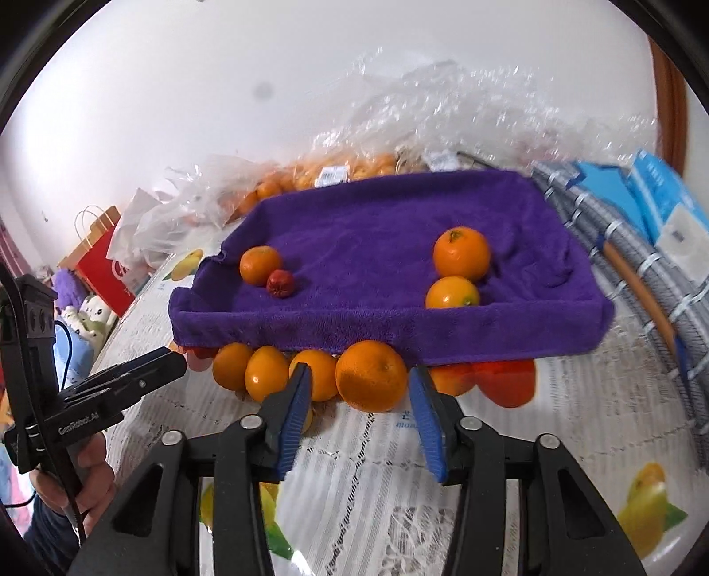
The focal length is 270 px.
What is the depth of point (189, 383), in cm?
19.5
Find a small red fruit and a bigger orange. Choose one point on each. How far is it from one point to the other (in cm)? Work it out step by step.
Small red fruit: at (282, 282), depth ≈ 22.1 cm
Bigger orange: at (370, 372), depth ≈ 13.4 cm
Difference across the image ≈ 8.7 cm
Depth difference = 22.1 − 13.4 = 8.7 cm
Total distance = √(difference across the image² + depth difference²) = √(8.7² + 8.7²) = 12.3 cm
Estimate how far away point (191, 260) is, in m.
0.35
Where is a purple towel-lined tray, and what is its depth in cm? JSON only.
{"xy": [355, 244], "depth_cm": 26.0}
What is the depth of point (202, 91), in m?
0.36
